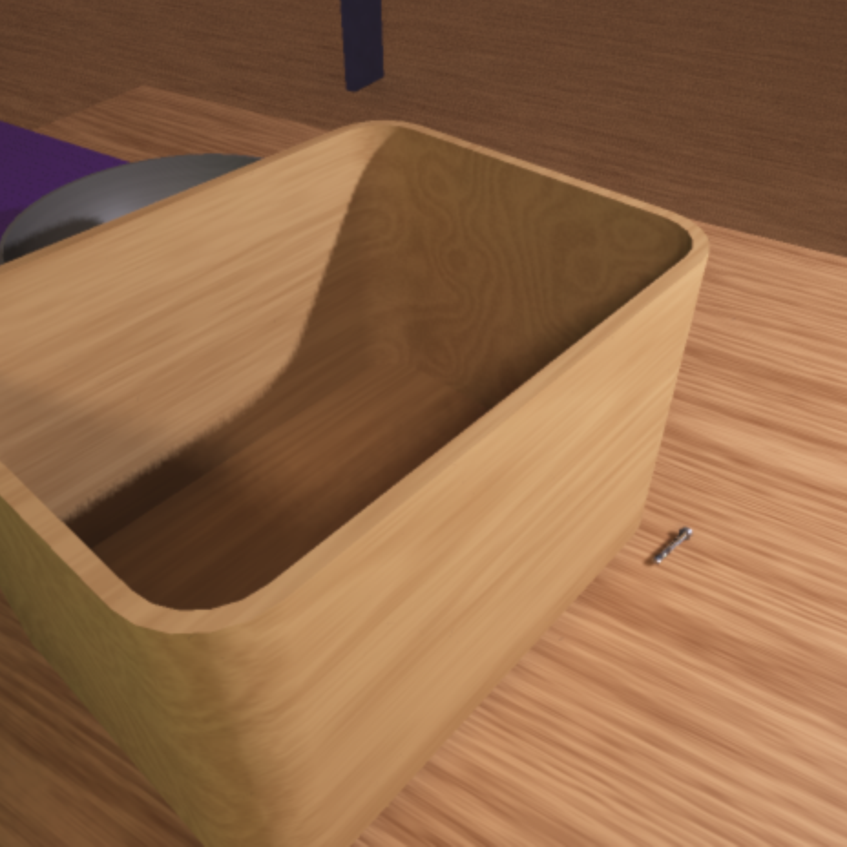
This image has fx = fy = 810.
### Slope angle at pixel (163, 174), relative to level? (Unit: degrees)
82

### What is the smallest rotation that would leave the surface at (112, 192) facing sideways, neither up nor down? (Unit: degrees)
11

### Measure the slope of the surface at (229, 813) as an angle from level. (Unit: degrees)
90

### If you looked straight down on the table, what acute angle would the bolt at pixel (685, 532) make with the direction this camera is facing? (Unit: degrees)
47

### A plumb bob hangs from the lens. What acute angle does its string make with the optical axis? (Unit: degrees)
48

